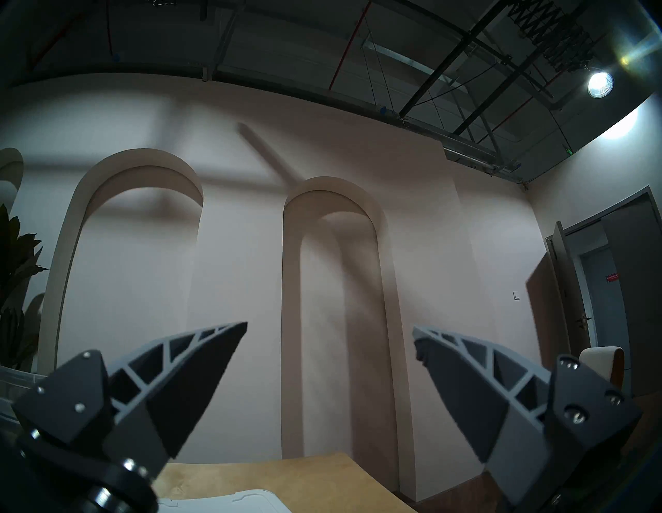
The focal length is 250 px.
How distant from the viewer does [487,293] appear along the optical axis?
233.2 centimetres

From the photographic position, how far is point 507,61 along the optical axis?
1609 mm

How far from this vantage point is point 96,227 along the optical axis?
4.487 ft

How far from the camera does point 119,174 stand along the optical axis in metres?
1.525

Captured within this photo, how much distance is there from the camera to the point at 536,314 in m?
2.518

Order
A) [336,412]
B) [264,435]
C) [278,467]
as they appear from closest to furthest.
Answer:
[278,467], [264,435], [336,412]

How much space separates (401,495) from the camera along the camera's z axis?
1.351 m

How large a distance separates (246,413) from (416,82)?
13.550 feet

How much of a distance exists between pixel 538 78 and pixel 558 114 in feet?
2.580

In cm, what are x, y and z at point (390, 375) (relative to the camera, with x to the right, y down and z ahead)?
(43.9, 83.5, 169.2)

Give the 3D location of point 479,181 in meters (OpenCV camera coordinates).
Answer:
(1.916, -0.934, 2.996)

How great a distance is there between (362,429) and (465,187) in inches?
107.33

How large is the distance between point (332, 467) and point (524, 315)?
2.880 m

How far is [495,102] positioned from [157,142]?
3.931 metres

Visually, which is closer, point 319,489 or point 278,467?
point 319,489

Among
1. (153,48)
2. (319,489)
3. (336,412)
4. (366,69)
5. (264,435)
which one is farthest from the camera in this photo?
(366,69)

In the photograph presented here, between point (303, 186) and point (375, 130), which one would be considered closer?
point (303, 186)

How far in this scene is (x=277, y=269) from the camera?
1488mm

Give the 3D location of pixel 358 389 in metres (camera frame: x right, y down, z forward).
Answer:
(0.204, 0.874, 1.588)

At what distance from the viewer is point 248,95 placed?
1.896 metres

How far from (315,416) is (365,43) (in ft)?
12.678

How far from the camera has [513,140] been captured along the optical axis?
312.3 cm

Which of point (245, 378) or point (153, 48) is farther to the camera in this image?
point (153, 48)
